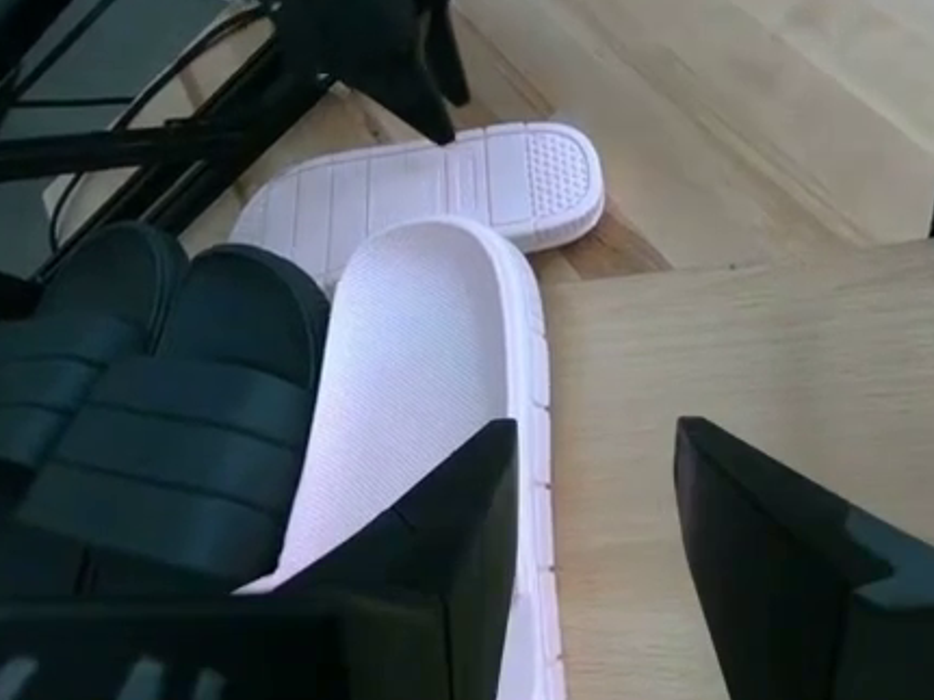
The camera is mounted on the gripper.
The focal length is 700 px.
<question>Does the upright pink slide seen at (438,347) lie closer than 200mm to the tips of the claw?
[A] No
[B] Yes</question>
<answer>[B]</answer>
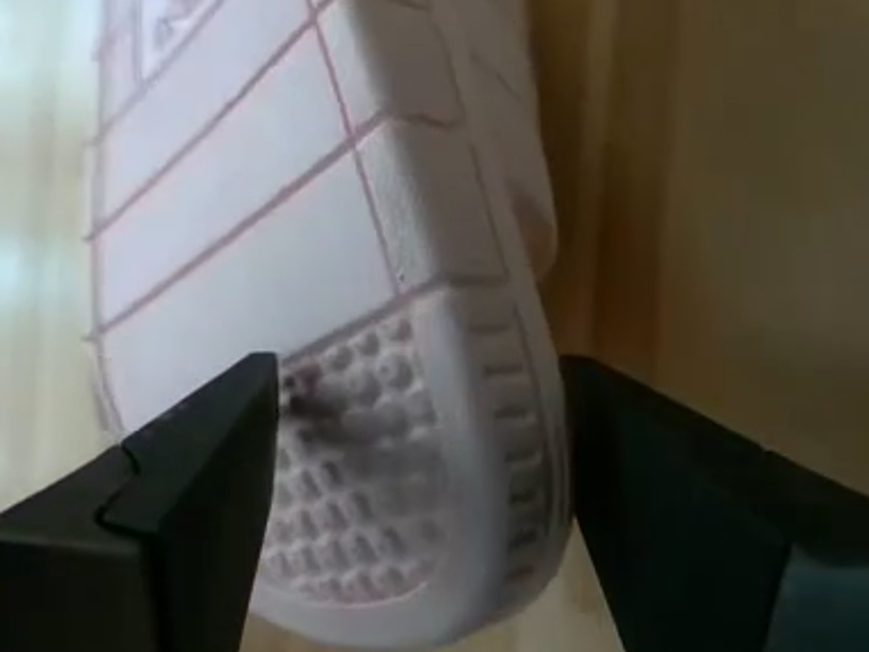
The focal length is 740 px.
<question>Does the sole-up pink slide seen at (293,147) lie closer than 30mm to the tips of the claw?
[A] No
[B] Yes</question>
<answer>[A]</answer>
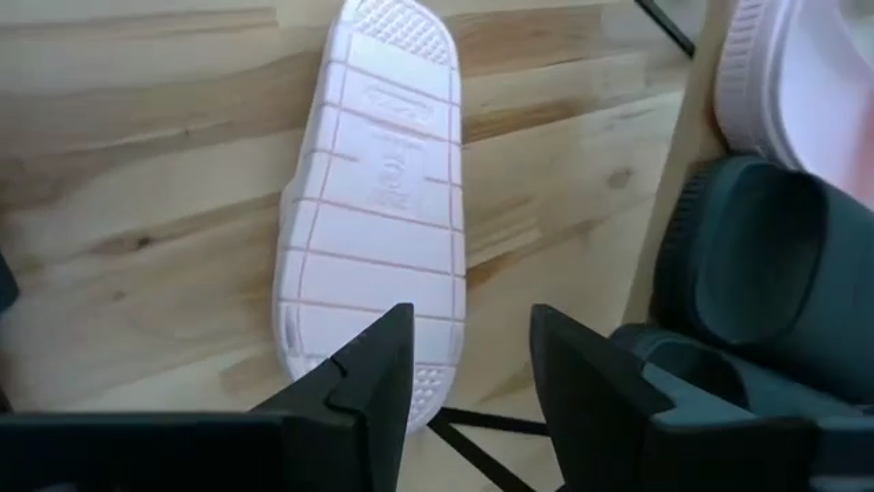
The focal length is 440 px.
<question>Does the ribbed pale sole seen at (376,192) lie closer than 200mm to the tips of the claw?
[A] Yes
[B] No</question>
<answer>[A]</answer>
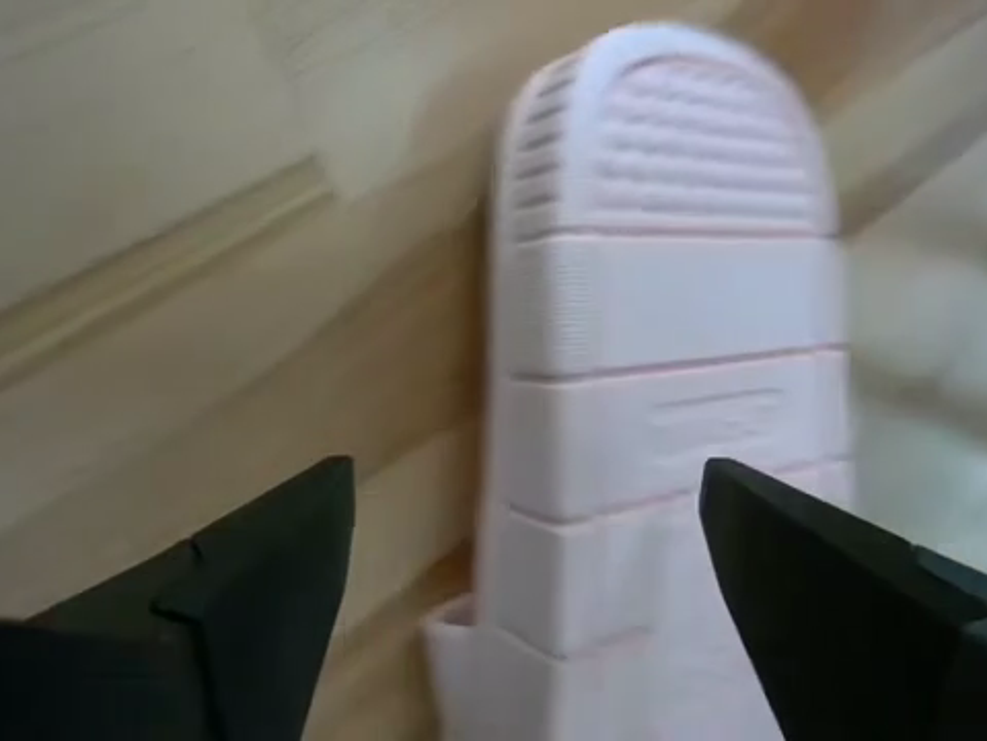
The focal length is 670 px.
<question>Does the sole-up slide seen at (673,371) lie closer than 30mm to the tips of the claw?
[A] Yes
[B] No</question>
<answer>[B]</answer>
